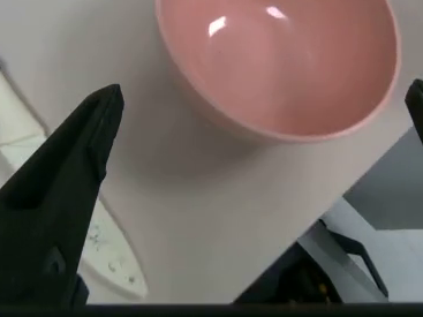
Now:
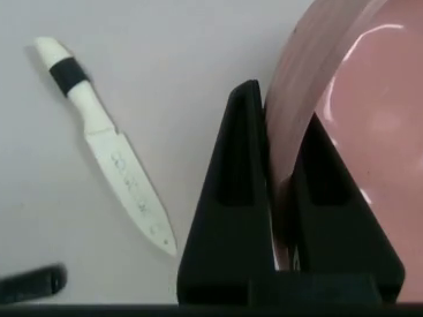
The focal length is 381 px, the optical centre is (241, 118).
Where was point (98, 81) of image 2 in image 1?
[11, 65]
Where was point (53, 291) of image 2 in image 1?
out of view
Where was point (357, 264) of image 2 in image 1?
on the gripper
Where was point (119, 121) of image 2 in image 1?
[49, 120]
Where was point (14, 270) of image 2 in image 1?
out of view
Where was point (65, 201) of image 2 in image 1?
out of view
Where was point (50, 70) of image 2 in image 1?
out of view
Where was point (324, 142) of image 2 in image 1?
on the gripper
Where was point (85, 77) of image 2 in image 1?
out of view
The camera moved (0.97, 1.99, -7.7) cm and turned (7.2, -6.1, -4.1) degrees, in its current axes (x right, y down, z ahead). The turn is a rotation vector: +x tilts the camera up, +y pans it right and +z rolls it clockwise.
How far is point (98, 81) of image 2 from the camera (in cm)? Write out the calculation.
Same point in image 1: (11, 65)
Lens distortion: small
With the camera's turn undone = (11, 65) rotated by (-7.2, 6.1, 4.1) degrees = (68, 101)
Shift in x = 68 - 98 = -30 px
Pixels from centre = 68 - 241 = -173 px
Depth = (focal length * move right - pixels from centre * move ahead) / shift = (381 * 0.97 - (-173) * (-7.7)) / (-30) = (369.57 - 1332.1) / (-30) = -962.53 / (-30) = 32.1 cm
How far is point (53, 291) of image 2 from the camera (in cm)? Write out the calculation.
Same point in image 1: out of view, so can't triangulate
Depth by eye: about 24.9 cm
